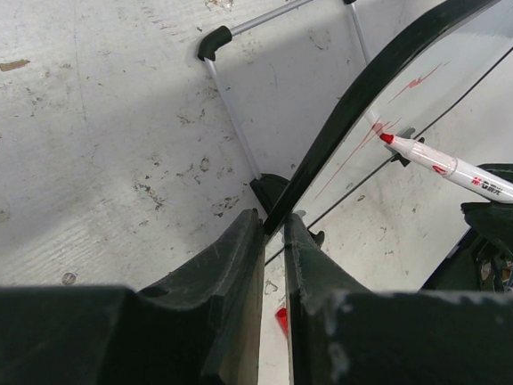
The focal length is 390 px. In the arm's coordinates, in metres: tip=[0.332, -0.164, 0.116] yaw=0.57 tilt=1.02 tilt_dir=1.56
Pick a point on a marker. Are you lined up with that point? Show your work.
Marker: at (477, 180)
Going straight down, the gripper lands at: (158, 190)
Error right in the image: about 0.069 m
Error up in the image: about 0.015 m
Image right, in the arm's axes = (cos(yaw), sin(yaw)) = (cos(0.57), sin(0.57)) = (0.842, 0.540)
Image up, in the arm's axes = (-sin(yaw), cos(yaw)) = (-0.540, 0.842)
Move = error right * image right + error up * image up = 0.069 * (0.842, 0.540) + 0.015 * (-0.540, 0.842) = (0.050, 0.050) m
Target = tip + move = (0.332, -0.164) + (0.050, 0.050) = (0.382, -0.114) m
Distance to move = sqrt(0.050^2 + 0.050^2) = 0.071 m
Lined up (within 0.02 m)? 0.071 >= 0.02, so no
